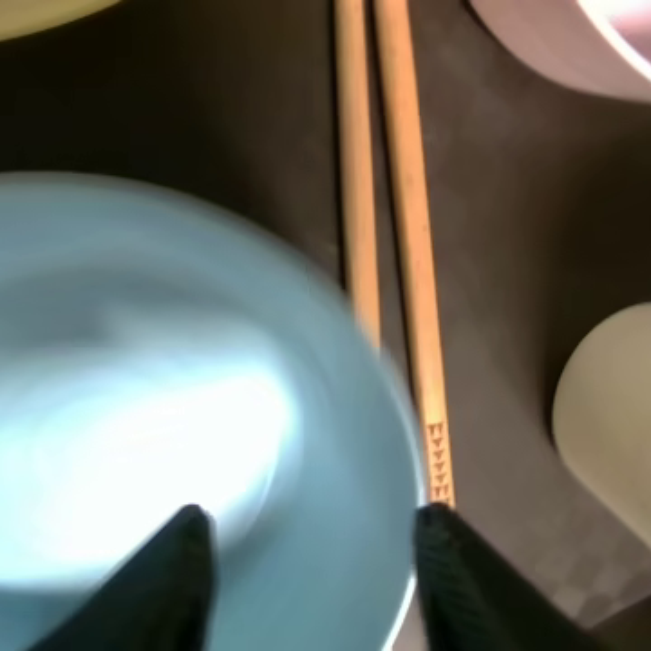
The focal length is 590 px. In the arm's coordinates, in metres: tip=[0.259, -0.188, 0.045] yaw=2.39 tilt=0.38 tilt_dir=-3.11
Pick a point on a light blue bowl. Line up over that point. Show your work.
Light blue bowl: at (40, 360)
Spot straight below the gripper: (252, 434)
Gap right in the image: about -0.045 m
Gap up in the image: about 0.020 m
Image right, in the arm's axes = (cos(yaw), sin(yaw)) = (cos(2.39), sin(2.39)) = (-0.731, 0.683)
Image up, in the arm's axes = (-sin(yaw), cos(yaw)) = (-0.683, -0.731)
Move = gap right * image right + gap up * image up = -0.045 * (-0.731, 0.683) + 0.020 * (-0.683, -0.731) = (0.019, -0.045) m
Goal = tip + move = (0.259, -0.188) + (0.019, -0.045) = (0.278, -0.233) m
Length of the move = sqrt(0.019^2 + (-0.045)^2) = 0.049 m
Lined up before moving (within 0.02 m)? 0.049 >= 0.02, so no
